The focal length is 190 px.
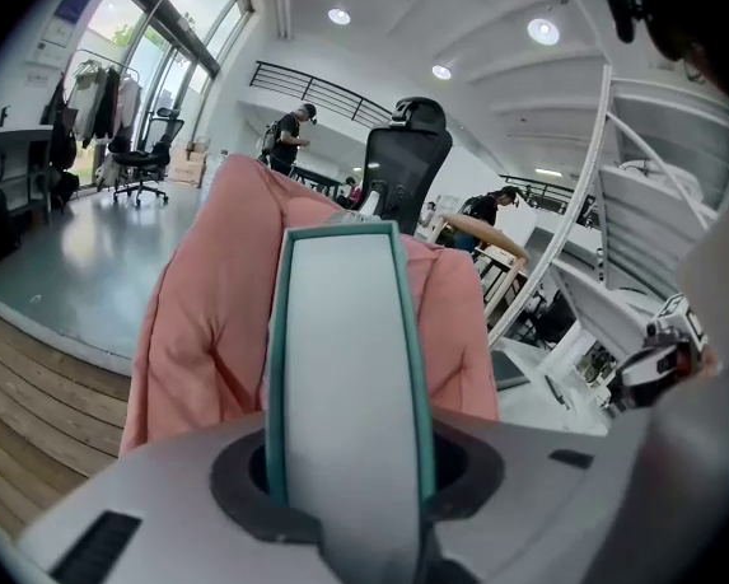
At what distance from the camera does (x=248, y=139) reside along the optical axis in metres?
4.312

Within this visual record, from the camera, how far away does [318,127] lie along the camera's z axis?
4386 millimetres

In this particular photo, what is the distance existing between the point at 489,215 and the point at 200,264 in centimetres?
261.0

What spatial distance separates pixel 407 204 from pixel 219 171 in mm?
802

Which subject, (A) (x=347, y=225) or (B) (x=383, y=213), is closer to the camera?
(A) (x=347, y=225)

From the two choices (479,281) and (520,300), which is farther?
(520,300)

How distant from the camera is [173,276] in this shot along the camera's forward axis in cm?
16.1

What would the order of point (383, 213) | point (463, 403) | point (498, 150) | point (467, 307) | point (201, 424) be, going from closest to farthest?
point (201, 424), point (463, 403), point (467, 307), point (383, 213), point (498, 150)

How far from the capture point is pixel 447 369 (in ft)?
1.383

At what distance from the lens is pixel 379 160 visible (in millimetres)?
945

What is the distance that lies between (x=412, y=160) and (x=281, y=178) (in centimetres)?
71.5

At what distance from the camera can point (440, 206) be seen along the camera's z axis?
4696mm

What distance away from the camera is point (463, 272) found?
19.17 inches

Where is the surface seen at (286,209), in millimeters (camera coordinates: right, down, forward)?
(-138, -151, 317)

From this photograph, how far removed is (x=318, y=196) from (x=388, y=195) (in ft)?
2.315

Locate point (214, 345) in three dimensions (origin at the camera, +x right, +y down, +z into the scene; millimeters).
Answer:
(-189, 66, 196)

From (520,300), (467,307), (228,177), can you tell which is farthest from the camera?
(520,300)

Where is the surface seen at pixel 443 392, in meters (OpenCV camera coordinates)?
(0.190, 0.236, 0.405)

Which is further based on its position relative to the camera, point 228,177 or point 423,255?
point 423,255

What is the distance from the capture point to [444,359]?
42.9 cm

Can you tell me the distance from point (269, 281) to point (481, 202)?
96.07 inches

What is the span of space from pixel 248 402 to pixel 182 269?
225 mm

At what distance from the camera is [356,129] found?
455.6 cm
